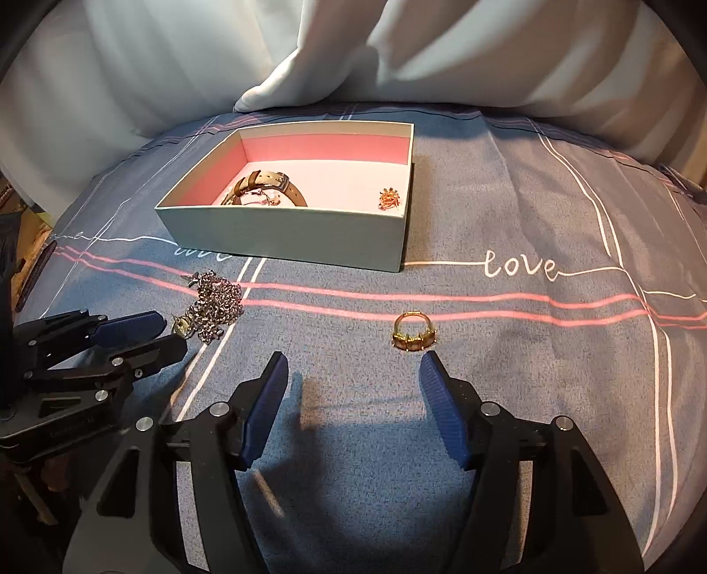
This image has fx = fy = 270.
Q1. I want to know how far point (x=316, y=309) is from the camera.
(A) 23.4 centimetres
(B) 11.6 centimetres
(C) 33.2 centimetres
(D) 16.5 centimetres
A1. (D) 16.5 centimetres

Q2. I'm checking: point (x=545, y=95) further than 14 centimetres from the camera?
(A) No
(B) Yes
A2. (B) Yes

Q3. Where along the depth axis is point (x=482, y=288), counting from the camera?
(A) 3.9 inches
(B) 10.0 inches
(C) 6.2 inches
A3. (C) 6.2 inches

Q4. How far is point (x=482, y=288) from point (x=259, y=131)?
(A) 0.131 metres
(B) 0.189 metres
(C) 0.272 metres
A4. (C) 0.272 metres

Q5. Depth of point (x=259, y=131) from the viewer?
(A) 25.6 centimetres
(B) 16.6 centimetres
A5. (A) 25.6 centimetres

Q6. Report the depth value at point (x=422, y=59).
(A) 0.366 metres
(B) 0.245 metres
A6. (B) 0.245 metres

